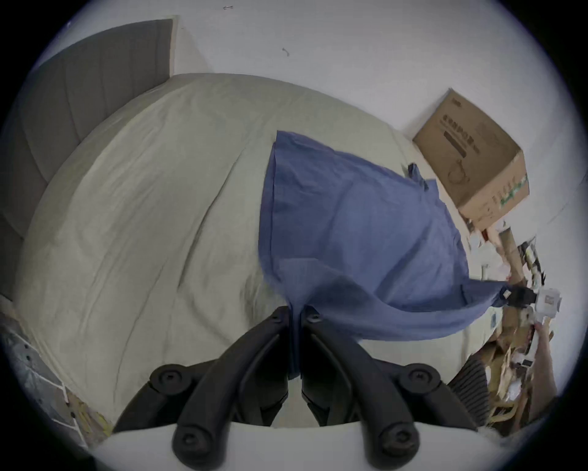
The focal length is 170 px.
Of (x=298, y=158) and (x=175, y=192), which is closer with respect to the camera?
(x=175, y=192)

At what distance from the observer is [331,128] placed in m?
0.443

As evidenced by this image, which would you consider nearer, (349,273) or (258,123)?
(349,273)

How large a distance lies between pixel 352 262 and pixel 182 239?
8.84 inches

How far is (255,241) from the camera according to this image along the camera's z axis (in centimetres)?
20.9

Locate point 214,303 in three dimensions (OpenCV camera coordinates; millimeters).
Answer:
(-83, 70, 161)

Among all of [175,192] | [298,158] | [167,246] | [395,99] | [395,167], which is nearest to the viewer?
[167,246]

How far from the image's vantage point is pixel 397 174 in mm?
425

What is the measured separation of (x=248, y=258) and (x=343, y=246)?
0.442 feet

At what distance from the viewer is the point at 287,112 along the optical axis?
1.377ft

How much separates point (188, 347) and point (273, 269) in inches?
5.09

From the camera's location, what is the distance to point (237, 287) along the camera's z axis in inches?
6.96

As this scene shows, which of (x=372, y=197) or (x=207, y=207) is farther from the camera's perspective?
(x=372, y=197)

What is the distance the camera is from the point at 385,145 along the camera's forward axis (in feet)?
1.787

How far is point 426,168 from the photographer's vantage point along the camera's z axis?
0.644 metres

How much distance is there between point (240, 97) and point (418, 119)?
1045 mm

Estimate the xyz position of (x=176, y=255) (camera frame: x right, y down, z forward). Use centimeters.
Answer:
(-13.4, 2.2, 16.9)

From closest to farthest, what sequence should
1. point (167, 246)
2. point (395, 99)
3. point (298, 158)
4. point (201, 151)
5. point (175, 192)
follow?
1. point (167, 246)
2. point (175, 192)
3. point (201, 151)
4. point (298, 158)
5. point (395, 99)

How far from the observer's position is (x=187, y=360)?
12.3 centimetres

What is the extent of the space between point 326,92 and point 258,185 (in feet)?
2.744

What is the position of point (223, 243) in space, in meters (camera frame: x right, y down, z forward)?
(-0.084, 0.009, 0.195)

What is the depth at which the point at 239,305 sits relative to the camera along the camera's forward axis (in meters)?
0.168

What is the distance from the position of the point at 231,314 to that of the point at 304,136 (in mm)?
381
